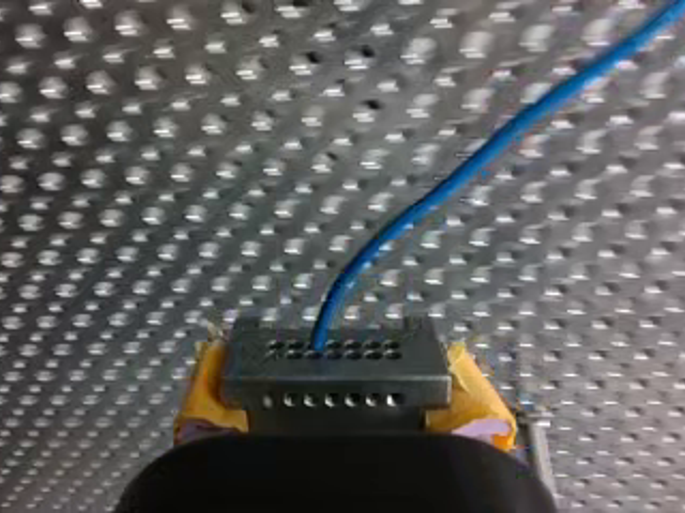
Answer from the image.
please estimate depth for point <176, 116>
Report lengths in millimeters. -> 253mm.
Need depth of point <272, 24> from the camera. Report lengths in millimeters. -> 229mm.
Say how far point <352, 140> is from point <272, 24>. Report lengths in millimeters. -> 52mm.
